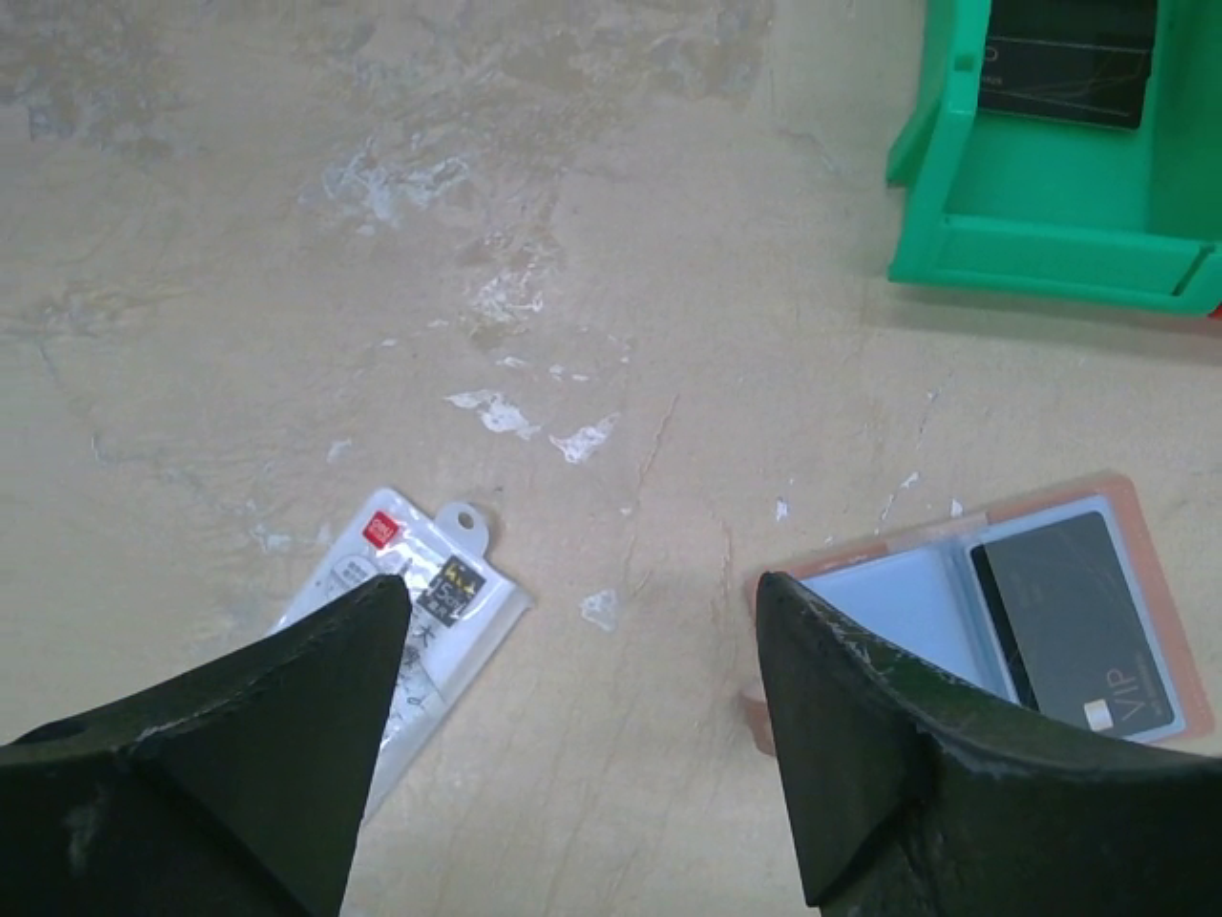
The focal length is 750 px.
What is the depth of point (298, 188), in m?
0.334
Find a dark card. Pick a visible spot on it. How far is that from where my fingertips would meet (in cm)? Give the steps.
Where the fingertips would meet: pixel (579, 590), depth ≈ 14.8 cm
Dark card: pixel (1075, 621), depth ≈ 28.6 cm
Forward = object depth − fingertip depth = 28.6 − 14.8 = 13.8 cm
Right of the fingertips ≈ 18.5 cm
Down from the fingertips ≈ 3.6 cm
Total distance = √(forward² + right² + down²) = √(13.8² + 18.5² + 3.6²) = 23.4 cm
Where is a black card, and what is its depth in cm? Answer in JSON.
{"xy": [1070, 48], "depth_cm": 30.6}
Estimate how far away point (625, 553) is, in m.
0.310
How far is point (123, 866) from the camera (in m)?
0.061
